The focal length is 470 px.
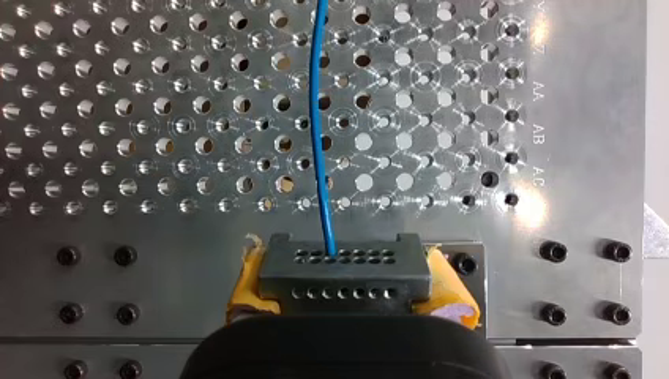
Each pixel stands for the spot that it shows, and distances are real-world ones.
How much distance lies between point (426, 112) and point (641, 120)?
99 millimetres

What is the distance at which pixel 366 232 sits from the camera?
23.5 centimetres

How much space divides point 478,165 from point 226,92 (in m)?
0.13

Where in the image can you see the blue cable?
[319, 142]

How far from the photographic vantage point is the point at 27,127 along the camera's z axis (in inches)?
9.57

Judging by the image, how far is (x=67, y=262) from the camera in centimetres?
24.4

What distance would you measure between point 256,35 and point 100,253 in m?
0.14

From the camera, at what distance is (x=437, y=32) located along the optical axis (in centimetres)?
22.7

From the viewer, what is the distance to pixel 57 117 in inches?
9.53

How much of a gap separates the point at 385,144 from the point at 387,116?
0.01 meters

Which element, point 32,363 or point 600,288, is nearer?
point 600,288

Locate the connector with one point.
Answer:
(340, 266)

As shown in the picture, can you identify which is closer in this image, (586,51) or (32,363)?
(586,51)

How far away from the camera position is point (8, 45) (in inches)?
9.51

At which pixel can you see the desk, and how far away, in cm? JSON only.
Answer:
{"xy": [119, 95], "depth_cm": 23.9}

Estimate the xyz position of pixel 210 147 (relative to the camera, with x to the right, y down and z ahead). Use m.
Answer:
(-0.064, -0.028, 0.241)

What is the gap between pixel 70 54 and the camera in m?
0.24

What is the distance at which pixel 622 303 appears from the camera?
0.23 meters

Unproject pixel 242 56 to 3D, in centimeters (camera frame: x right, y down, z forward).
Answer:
(-4.6, -7.2, 23.5)
